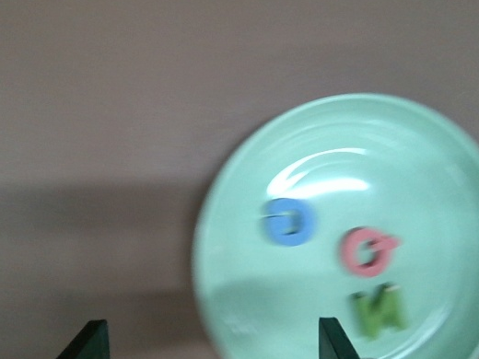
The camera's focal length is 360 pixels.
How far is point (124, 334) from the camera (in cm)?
22.2
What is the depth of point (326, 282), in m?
0.23
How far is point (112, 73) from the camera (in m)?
0.22
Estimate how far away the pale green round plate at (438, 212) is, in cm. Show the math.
True size ≈ 16.8 cm
Opposite edges: (324, 99), (373, 357)
Size in the image = √((373 - 324)² + (357 - 99)²) = 263 px
Distance = focal length · true size / size in the image = 360 · 16.8 / 263 = 23.0 cm
